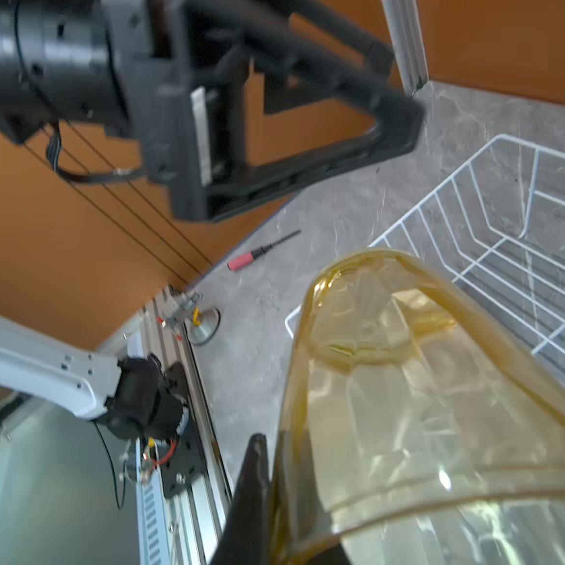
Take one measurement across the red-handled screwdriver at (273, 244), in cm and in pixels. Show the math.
Real size ≈ 15.7 cm
Edges: (228, 267), (299, 232)
Apparent size = √((299 − 228)² + (267 − 232)²) = 79 px
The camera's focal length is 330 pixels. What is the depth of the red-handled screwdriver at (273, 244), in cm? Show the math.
Depth = focal length × real size ÷ apparent size = 330 × 15.7 ÷ 79 = 65.6 cm
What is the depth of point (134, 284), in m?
0.724
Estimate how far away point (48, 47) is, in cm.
12.2
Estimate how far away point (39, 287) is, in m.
0.646
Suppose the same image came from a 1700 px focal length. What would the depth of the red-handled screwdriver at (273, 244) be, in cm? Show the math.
Depth = focal length × real size ÷ apparent size = 1700 × 15.7 ÷ 79 = 337.8 cm
